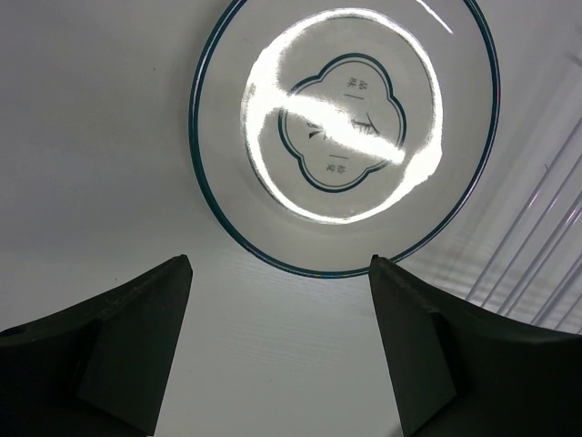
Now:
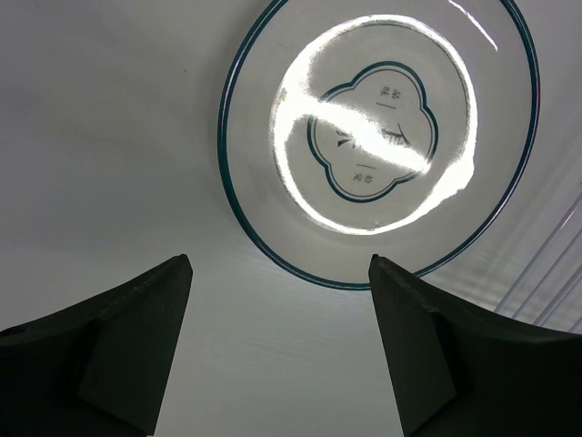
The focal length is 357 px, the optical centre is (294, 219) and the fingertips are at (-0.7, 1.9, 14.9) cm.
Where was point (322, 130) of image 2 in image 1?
[293, 123]
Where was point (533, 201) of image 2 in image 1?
[501, 183]
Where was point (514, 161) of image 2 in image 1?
[479, 145]
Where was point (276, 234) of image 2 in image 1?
[254, 227]
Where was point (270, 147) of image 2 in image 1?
[243, 142]
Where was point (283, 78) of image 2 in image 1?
[251, 73]
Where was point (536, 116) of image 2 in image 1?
[497, 100]
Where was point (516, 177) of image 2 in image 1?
[483, 160]
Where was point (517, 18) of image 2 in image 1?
[473, 6]
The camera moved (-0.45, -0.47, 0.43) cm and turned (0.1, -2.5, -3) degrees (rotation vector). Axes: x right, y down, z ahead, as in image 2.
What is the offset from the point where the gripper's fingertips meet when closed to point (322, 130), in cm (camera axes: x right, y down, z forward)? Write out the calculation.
In image 1: (293, 123)
Lens distortion: small
Without the rotation = (293, 123) rotated by (-0.1, 2.5, 3) degrees = (314, 124)
Parallax in x = 314 - 322 = -8 px, too small to triangulate
Estimated depth ≈ 19.4 cm
Right of the camera = (x - centre x) × depth / focal length = (322 - 294) × 19.4 / 357 = 1.5 cm
Down from the camera = (y - centre y) × depth / focal length = (130 - 219) × 19.4 / 357 = -4.8 cm
Offset = (right, down, depth) - fingertips = (1.5, -4.8, 19.4) - (-0.7, 1.9, 14.9) = (2.2, -6.7, 4.5) cm
Between the fingers? no
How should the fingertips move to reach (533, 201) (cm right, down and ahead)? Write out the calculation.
In image 1: (501, 183)
Lens distortion: small, but the point shifts too little to triangulate reliably
Estimated depth ≈ 24.0 cm
Right of the camera = (x - centre x) × depth / focal length = (533 - 294) × 24.0 / 357 = 16.1 cm
Down from the camera = (y - centre y) × depth / focal length = (201 - 219) × 24.0 / 357 = -1.2 cm
Offset = (right, down, depth) - fingertips = (16.1, -1.2, 24.0) - (-0.7, 1.9, 14.9) = (16.8, -3.1, 9.1) cm
Between the fingers? no
